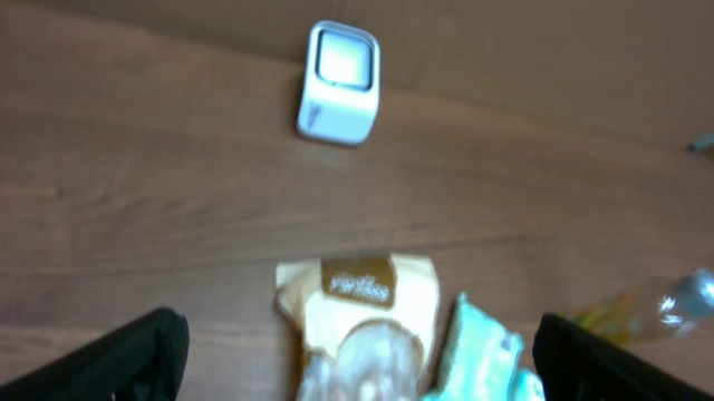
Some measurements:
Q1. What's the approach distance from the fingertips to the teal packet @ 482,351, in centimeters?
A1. 17.5

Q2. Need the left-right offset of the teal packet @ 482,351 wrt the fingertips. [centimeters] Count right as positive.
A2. 11.9

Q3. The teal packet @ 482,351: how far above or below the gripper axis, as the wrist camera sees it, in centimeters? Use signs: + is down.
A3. 20.8

